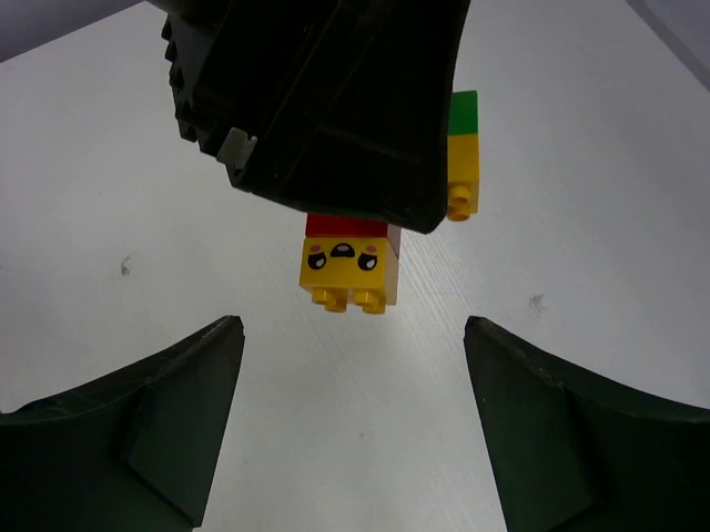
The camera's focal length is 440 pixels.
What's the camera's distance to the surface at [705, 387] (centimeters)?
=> The camera is 33.4 cm from the surface at [705, 387].
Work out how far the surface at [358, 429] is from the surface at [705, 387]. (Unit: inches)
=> It comes to 10.6 in.
